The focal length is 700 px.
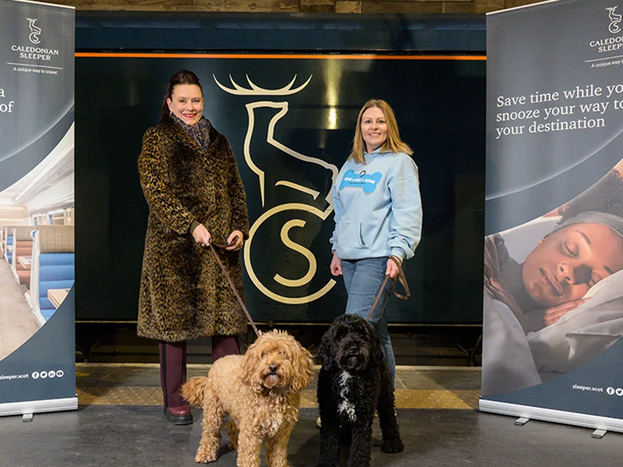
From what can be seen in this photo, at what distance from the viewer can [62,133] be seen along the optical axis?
3.92 meters

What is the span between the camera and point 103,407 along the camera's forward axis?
3.99m

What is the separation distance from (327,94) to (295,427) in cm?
236

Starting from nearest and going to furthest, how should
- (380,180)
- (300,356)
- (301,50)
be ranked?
(300,356) → (380,180) → (301,50)

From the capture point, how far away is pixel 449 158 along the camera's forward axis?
499 cm

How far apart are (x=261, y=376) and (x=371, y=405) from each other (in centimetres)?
53

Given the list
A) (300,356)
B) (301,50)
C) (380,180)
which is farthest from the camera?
(301,50)

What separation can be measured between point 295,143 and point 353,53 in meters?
0.75

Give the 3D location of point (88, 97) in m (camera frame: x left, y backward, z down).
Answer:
(1.59, -4.92, -0.97)

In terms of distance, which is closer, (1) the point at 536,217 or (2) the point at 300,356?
(2) the point at 300,356

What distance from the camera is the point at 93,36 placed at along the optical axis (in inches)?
191

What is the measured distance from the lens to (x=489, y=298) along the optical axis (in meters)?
4.01

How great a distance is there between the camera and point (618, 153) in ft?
12.1

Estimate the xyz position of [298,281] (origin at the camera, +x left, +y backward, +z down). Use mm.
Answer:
(91, -4912, 337)

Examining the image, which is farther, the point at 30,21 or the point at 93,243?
the point at 93,243

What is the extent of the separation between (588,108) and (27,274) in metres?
3.19

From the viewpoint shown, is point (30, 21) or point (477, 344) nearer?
point (30, 21)

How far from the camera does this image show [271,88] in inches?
193

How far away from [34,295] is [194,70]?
6.42 feet

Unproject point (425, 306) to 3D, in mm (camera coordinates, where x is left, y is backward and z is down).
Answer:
(-807, -4975, 516)

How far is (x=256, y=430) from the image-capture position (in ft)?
9.02

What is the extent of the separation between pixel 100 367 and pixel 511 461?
10.2ft

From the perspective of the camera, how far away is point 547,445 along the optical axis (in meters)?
3.44
